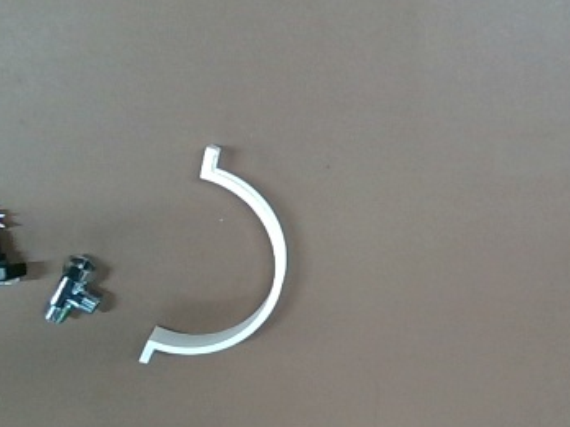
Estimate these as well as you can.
How much is the distance from the surface at 465,148 to the surface at 280,380? Use cm.

26

Checking: how far is the surface at 280,380 from my camera right now? Use cm.

57

What's the depth to the surface at 321,329? Use cm.

56

I want to know how far the surface at 465,148 is from the camera. Use cm.

51

In three-dimensional space, how far apart are the surface at 321,329 and the surface at 244,107? Use cm.

20

So how far away from us is the surface at 107,18 in this picture? Use cm.

52

